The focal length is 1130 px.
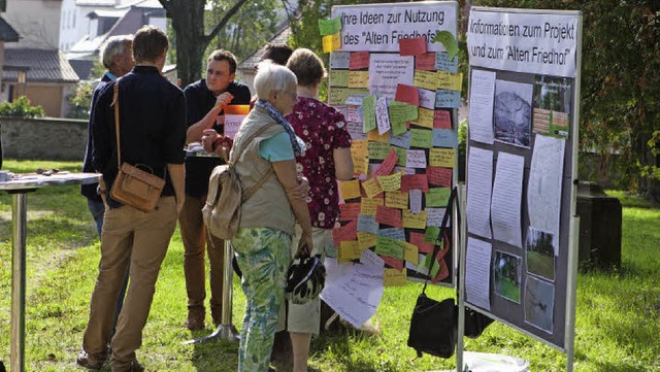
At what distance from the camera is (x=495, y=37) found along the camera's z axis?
589 cm

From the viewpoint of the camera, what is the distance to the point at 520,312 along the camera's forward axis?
5.83 m

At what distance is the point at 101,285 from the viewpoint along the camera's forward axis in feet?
21.6

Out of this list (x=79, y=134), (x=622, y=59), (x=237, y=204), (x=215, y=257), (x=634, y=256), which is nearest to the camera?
(x=237, y=204)

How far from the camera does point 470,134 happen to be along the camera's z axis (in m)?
6.13

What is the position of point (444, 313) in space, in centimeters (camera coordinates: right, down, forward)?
(64, 72, 634)

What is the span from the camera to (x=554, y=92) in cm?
546

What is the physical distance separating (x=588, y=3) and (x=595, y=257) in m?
3.20

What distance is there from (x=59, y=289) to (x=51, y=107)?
236ft

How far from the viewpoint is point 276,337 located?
23.3ft

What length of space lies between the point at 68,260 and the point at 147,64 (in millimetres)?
6712

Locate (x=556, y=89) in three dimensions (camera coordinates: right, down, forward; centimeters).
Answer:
(109, -47, 545)

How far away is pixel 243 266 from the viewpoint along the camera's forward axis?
5.71 meters

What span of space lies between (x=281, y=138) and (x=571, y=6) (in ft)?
15.6

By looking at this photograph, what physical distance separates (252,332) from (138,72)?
1.67 m

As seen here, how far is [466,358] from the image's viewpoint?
7.05 metres

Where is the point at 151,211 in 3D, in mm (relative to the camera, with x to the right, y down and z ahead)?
(-1004, 145, 6363)

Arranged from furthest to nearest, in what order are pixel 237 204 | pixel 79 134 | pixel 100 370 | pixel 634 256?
pixel 79 134 > pixel 634 256 > pixel 100 370 > pixel 237 204

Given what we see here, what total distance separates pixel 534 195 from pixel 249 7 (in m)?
58.4

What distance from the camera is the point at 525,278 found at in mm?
5781

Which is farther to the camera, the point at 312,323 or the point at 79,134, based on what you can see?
the point at 79,134

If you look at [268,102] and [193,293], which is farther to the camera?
[193,293]

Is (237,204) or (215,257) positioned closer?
(237,204)
